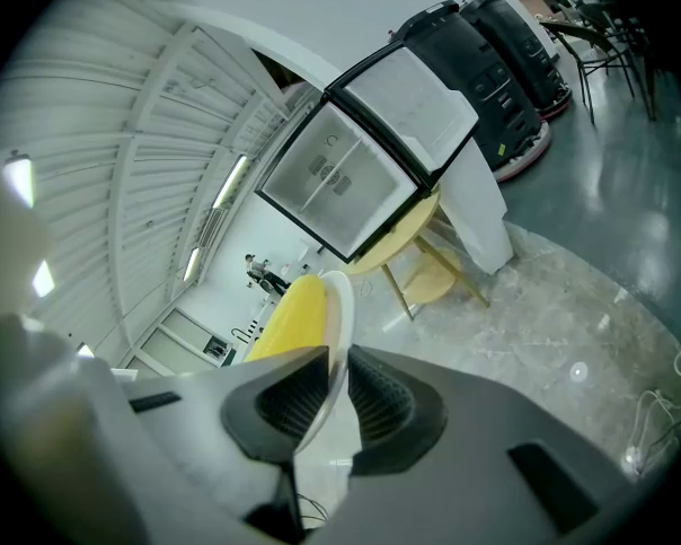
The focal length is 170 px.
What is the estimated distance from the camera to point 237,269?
4.07m

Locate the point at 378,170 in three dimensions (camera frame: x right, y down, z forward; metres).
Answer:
(0.168, -0.451, 0.676)

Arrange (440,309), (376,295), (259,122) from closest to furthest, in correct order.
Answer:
(440,309) → (376,295) → (259,122)

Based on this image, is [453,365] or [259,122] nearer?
[453,365]

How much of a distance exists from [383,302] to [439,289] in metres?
0.73

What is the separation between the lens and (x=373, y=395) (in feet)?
0.26

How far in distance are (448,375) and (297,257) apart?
13.689 feet

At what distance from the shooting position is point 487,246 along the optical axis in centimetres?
72.8

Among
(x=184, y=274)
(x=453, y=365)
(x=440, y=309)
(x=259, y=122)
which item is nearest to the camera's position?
(x=453, y=365)

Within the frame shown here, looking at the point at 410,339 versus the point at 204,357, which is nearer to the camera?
the point at 410,339

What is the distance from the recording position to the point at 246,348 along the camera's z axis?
2.14m

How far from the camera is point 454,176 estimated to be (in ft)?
1.84

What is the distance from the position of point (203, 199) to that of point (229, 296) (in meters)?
2.76

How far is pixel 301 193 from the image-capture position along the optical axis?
0.73m

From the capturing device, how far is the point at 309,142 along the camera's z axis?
2.003 feet

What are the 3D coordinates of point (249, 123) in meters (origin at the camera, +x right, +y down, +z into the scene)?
(-1.604, -2.604, 2.177)

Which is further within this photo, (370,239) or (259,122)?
(259,122)

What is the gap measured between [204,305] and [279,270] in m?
2.71

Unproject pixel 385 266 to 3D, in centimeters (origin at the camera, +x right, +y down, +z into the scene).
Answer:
(23.7, -3.0, 88.3)

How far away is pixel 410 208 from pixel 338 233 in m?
0.36

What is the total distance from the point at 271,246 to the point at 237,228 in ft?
3.21

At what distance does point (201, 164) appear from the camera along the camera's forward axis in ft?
6.82

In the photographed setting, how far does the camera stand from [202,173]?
2255 millimetres
